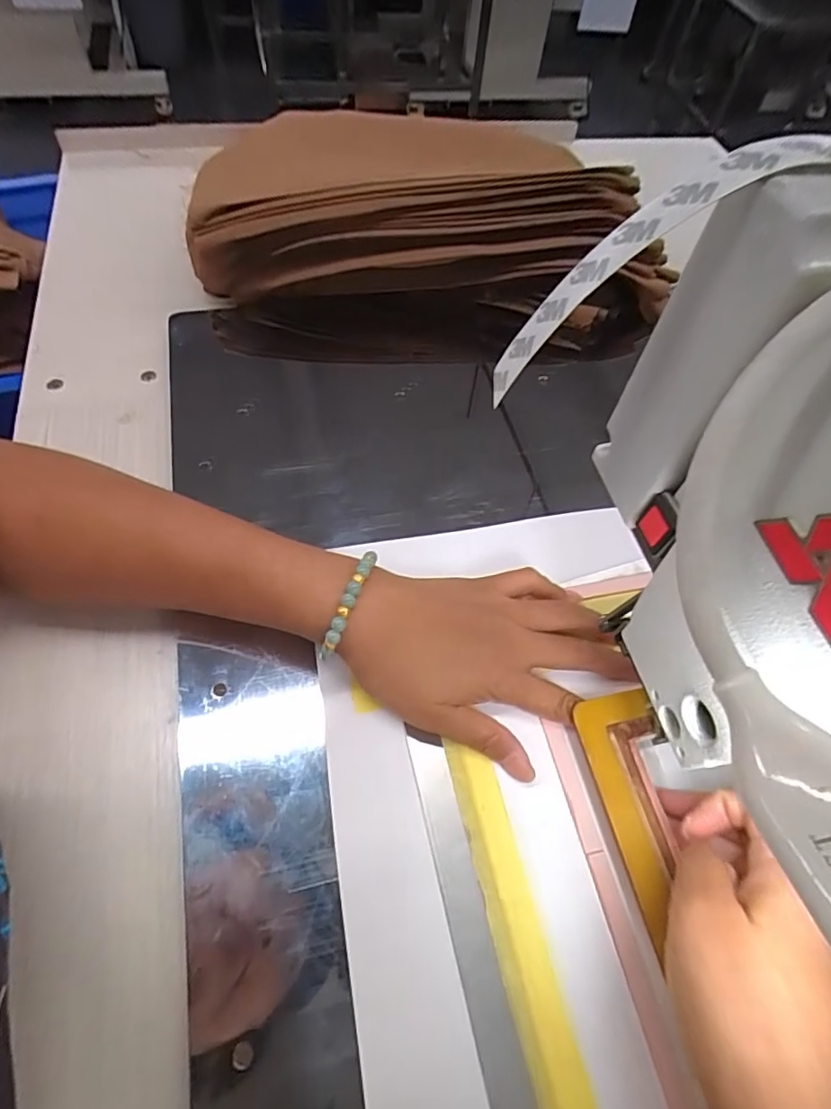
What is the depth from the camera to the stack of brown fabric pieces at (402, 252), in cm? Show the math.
Opposite edges: (187, 243), (664, 243)
Real span across the line of sight ≈ 40.3 cm
Span in pixels = 664 - 187 = 477 px
Focal length ≈ 570 px
Distance from the camera = focal length × real span / span in pixels = 570 × 40.3 / 477 = 48.2 cm
